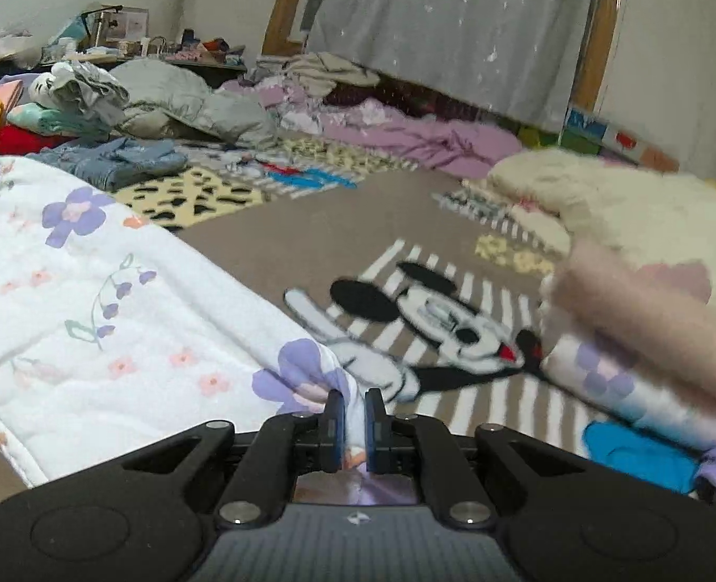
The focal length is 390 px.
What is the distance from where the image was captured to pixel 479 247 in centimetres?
54.2

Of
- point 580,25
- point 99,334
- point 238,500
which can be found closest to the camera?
point 238,500

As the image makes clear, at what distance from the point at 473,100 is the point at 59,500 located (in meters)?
1.609

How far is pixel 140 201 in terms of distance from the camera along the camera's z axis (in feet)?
1.307

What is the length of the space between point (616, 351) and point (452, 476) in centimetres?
24.8

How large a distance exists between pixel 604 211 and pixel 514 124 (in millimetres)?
932

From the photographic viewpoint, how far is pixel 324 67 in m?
1.331

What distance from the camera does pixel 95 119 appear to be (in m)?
0.519

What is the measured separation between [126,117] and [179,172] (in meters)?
0.272

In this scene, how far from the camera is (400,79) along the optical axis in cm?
142.6

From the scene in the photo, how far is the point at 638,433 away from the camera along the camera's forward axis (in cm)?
24.4

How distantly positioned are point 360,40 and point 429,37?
28.5 centimetres

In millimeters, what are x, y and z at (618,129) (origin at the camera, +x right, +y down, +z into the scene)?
(1014, -640, 1178)

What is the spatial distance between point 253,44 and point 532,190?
5.314 ft

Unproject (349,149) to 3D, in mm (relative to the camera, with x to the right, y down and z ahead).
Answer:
(-25, -400, 1055)

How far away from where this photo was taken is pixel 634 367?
23.5cm

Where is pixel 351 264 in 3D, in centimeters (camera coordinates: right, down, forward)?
(-0.6, -2.6, 38.4)

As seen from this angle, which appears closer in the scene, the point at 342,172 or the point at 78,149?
the point at 78,149

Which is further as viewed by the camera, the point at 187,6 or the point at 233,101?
the point at 187,6

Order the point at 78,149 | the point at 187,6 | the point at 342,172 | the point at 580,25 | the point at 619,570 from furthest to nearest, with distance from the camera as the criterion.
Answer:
the point at 187,6 > the point at 580,25 > the point at 342,172 > the point at 78,149 > the point at 619,570

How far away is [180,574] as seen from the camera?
3.8cm

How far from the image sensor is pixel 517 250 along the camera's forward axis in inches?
23.15
